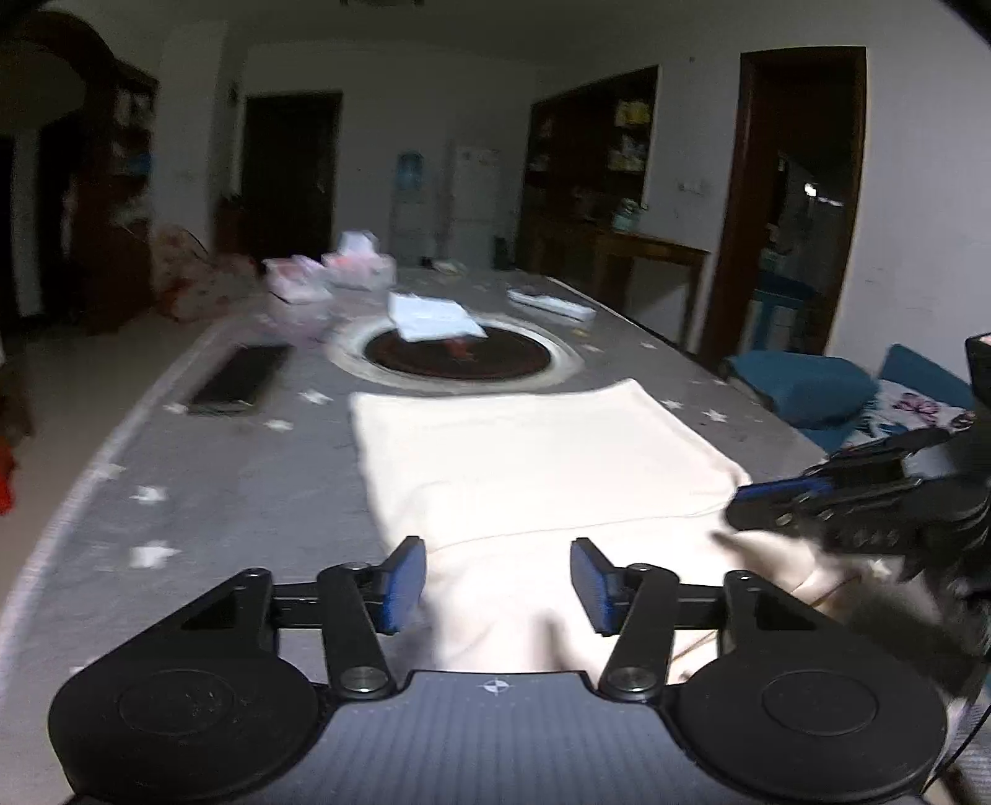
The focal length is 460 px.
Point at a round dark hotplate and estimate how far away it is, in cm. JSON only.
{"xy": [503, 356], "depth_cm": 55.8}
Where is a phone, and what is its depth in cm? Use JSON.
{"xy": [239, 384], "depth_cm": 39.4}
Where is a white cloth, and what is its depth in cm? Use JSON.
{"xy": [497, 482], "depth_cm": 30.3}
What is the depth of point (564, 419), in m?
0.395
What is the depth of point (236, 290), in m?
2.885
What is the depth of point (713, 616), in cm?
8.8
